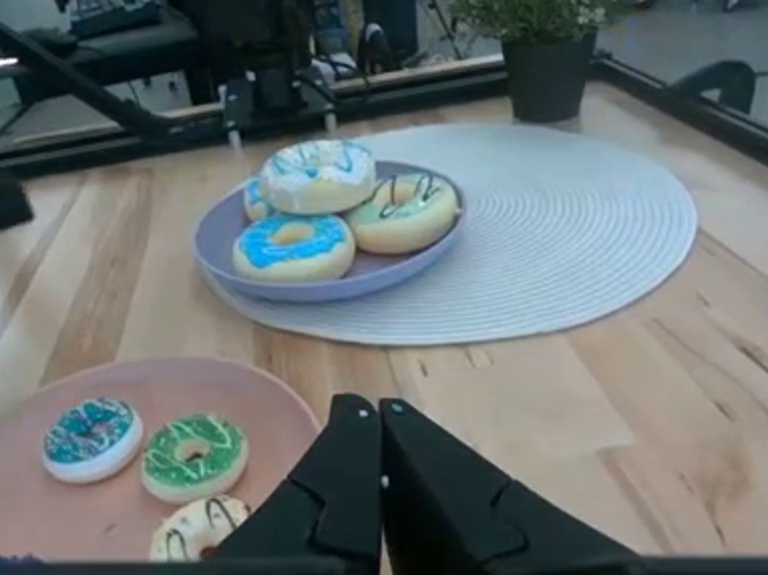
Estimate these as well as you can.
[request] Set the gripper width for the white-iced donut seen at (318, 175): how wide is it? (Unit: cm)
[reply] 7.9 cm
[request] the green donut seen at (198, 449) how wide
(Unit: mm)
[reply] 48 mm
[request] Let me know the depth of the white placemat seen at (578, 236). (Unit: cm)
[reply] 44.7 cm
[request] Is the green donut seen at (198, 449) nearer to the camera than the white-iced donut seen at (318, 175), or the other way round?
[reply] the green donut
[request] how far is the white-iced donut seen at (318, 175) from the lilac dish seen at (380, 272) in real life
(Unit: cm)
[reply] 8.4 cm
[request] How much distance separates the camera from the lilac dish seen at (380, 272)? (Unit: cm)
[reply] 40.3 cm
